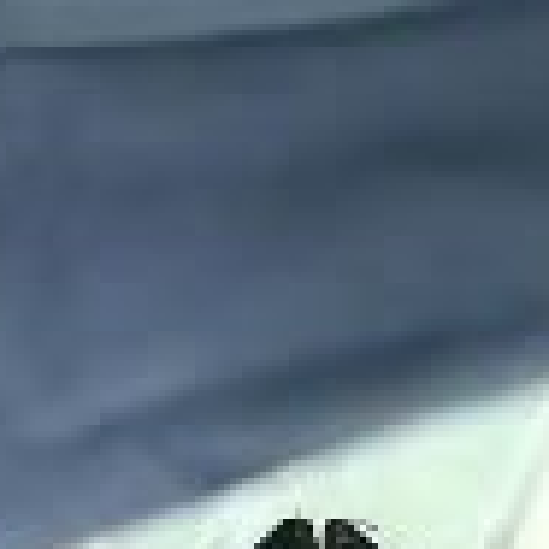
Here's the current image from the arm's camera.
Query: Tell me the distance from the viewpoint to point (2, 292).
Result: 31.5 centimetres
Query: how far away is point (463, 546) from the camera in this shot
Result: 47.3 centimetres
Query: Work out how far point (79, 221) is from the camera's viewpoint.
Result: 32.9 centimetres
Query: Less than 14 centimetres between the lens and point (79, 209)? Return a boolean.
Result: false
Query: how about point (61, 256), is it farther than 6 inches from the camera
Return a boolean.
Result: true
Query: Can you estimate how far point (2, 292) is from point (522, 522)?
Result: 25.7 centimetres
